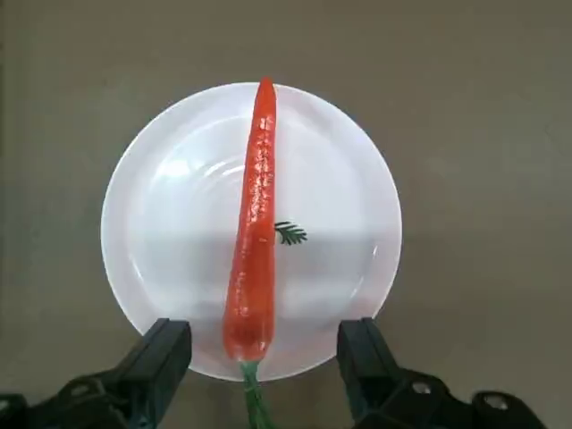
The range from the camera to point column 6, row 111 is 20.9 centimeters.
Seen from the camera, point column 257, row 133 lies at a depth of 20.1 centimeters.
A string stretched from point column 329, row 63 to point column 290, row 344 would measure 19.1 centimeters.
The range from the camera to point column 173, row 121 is 21.2 centimeters.
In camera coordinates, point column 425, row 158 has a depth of 24.3 centimeters.
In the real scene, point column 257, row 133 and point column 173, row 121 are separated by 5.5 centimeters, point to point.
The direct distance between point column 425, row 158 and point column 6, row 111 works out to 27.2 centimeters.
